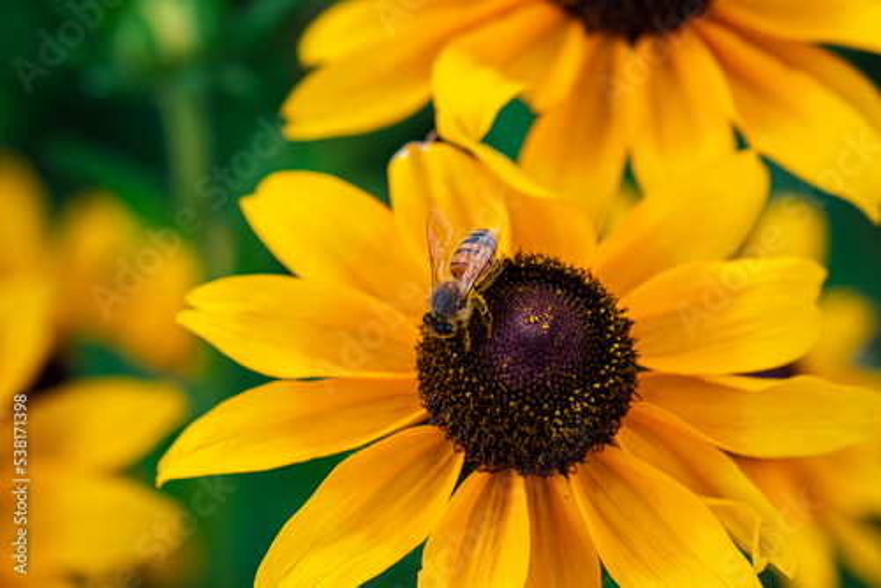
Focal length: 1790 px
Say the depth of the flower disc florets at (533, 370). about 0.170 meters
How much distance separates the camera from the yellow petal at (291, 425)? about 0.178 meters
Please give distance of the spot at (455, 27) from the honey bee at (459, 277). about 0.048 meters
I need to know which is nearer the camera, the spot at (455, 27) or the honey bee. the honey bee
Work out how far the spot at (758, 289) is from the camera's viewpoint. about 0.184 meters
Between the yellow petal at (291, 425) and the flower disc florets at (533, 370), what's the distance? about 0.026 meters
